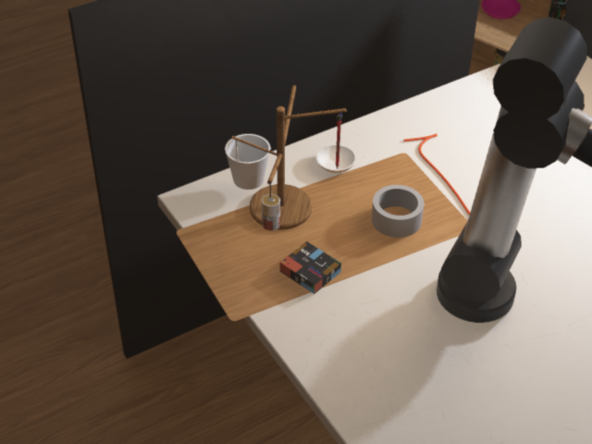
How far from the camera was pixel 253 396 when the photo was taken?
9.379ft

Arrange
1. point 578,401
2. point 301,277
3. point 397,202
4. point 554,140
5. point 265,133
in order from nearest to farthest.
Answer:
point 554,140 → point 578,401 → point 301,277 → point 397,202 → point 265,133

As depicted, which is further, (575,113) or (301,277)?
(301,277)

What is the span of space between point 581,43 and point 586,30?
93.3cm

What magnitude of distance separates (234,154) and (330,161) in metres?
0.217

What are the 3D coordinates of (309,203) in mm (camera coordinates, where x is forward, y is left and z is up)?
(2118, -26, 37)

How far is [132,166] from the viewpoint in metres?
2.520

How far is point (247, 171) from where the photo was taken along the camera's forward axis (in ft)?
6.795

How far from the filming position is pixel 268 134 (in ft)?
8.859

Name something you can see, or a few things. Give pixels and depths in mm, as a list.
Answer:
- cup [248,161]: 2145 mm

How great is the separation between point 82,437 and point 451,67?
137.7 cm

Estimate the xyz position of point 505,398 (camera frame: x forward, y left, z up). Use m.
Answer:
(1.801, -0.349, -0.294)

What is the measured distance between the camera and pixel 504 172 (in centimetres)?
170.0

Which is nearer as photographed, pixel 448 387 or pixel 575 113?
pixel 575 113

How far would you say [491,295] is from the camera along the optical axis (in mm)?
1863

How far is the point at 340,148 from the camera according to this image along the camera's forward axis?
7.322 feet

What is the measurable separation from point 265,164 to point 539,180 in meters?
0.563

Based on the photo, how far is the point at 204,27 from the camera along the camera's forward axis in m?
2.381
